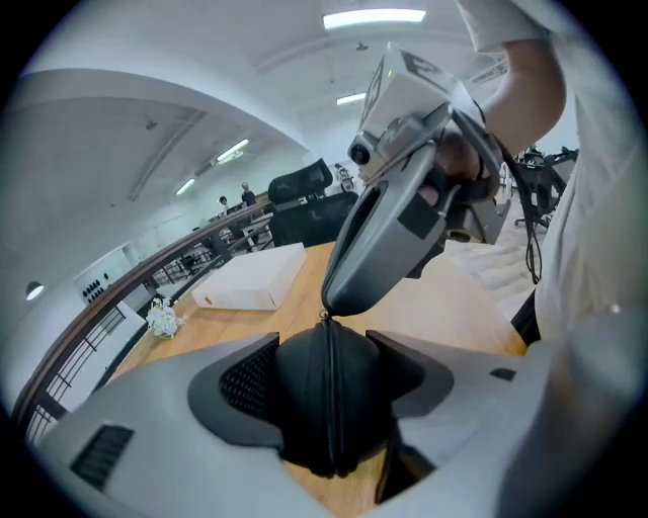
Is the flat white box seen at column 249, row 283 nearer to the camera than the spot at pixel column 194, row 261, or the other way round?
the flat white box seen at column 249, row 283
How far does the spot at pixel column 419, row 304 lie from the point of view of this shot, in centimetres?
22.7 centimetres
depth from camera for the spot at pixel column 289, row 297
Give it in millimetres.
345 millimetres
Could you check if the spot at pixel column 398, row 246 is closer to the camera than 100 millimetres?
yes
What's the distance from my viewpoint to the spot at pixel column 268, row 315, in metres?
0.310 metres
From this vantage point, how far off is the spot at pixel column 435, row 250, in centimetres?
12.4 centimetres
